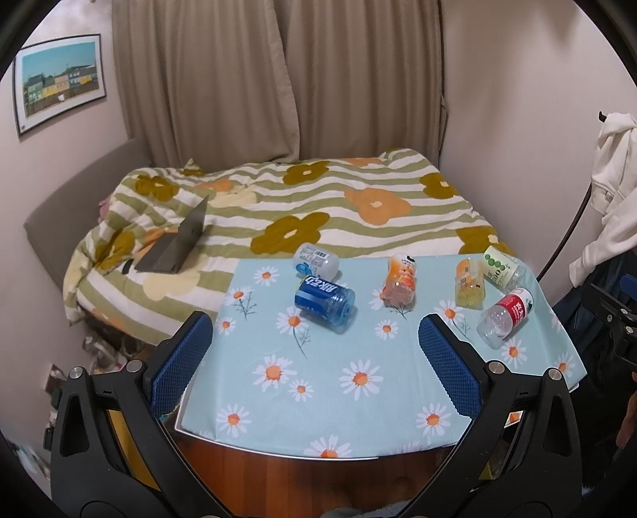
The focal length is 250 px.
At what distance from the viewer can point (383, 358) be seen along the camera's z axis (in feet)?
1.140

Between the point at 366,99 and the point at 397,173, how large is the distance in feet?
1.824

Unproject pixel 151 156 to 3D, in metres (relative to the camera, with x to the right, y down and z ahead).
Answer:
(-1.239, -0.655, 1.456)

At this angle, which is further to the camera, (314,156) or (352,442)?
(314,156)

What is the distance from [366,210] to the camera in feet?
3.294

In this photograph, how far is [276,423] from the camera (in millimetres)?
273

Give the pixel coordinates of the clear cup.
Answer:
(315, 261)

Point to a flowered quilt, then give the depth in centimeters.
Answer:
(319, 207), 99.7 centimeters

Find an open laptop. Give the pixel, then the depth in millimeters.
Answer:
(179,243), 748 millimeters

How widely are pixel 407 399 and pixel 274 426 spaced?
7.61 inches

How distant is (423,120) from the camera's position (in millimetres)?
1390

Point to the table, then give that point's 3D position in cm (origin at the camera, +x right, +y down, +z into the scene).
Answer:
[358,434], at (5.7, 25.9, 25.4)

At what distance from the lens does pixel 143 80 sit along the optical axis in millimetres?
1056

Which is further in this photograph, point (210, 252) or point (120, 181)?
point (120, 181)

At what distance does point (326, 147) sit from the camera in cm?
156.5

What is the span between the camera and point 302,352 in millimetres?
368

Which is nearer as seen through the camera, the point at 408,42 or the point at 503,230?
the point at 503,230

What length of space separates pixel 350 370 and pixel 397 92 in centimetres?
163.4

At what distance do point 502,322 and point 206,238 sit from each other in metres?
1.021

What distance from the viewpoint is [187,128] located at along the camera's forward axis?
141.1 cm

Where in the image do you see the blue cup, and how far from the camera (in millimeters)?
(324,302), 380 millimeters

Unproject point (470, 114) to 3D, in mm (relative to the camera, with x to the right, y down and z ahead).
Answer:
(842, -708, 1010)
